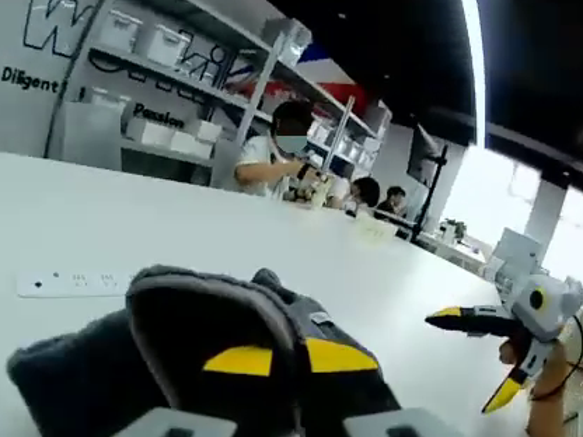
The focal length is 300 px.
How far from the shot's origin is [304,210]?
5.101 ft

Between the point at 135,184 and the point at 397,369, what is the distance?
855mm

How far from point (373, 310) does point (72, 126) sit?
1.349m

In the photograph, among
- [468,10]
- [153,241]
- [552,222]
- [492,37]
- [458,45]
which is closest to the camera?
[153,241]

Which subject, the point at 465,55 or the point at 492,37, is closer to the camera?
the point at 492,37

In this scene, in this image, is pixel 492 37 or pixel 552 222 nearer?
pixel 492 37

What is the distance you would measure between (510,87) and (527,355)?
393.6 cm

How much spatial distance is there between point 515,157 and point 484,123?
1395mm

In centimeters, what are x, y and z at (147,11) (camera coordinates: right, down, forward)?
(-120.5, -166.2, 176.1)

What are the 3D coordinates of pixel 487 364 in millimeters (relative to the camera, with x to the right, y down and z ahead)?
(405, 315, 464)

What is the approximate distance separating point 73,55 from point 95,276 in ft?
7.175

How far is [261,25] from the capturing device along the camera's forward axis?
2732 millimetres

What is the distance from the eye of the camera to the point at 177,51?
5.667ft

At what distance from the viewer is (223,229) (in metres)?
0.767

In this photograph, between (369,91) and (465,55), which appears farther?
(369,91)

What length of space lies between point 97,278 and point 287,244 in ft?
1.892

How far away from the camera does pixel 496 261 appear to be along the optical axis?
4.271 meters

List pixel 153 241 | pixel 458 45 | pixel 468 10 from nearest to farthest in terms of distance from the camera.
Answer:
pixel 153 241, pixel 468 10, pixel 458 45

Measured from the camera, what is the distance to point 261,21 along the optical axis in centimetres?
270.9

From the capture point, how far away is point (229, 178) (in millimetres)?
1778

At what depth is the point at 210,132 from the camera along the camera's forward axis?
2344 mm

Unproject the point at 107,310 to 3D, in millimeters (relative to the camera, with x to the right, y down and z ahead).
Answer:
(-221, 112, 292)

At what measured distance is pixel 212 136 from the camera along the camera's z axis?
7.792 feet
